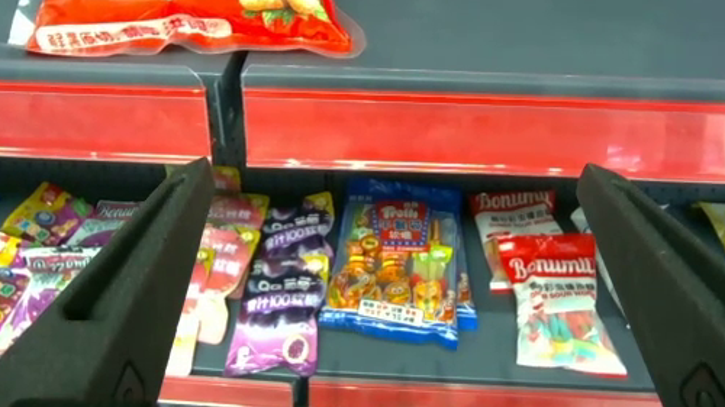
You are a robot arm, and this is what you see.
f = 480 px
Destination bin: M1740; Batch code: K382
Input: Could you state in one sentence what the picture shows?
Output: The picture shows an open robotic gripper in front of store-style shelves holding assorted brightly coloured packets.
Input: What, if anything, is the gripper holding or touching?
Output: Nothing; it appears to be empty.
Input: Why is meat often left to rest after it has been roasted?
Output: Resting allows the juices to settle within the meat so that fewer are lost when it is carved.
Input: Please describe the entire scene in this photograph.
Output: Two dark gripper fingers reach in from the lower corners towards a dark grey shelf stocked with colourful packets. Purple, pink, blue and red-and-white packets are arranged along the shelf, with red strips on the shelf edges. Part of a red packet is also visible on the shelf above.
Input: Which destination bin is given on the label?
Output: M1740
Input: In terms of distance to the camera, which is greater: the grey shelf at x=509, y=16 or the red-and-white packet at x=554, y=297?
Output: The red-and-white packet
